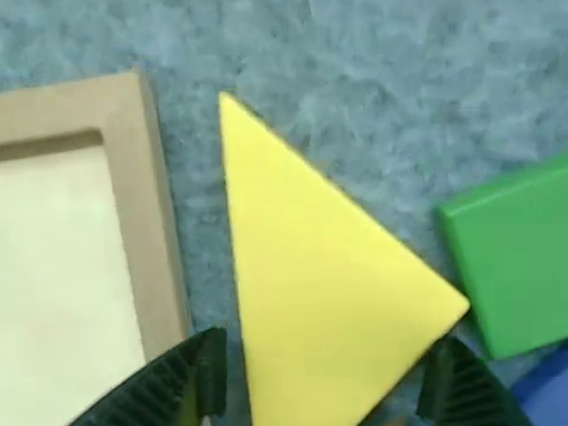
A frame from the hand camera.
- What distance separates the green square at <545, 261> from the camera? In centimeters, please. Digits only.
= 10.8
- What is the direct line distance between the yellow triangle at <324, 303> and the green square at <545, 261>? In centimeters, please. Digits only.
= 4.4
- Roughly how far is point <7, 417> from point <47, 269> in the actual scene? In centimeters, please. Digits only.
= 4.1
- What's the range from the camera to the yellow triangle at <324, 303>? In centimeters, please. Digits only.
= 11.3
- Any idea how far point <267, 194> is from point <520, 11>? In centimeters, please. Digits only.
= 6.1
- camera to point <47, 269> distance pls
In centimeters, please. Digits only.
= 12.3
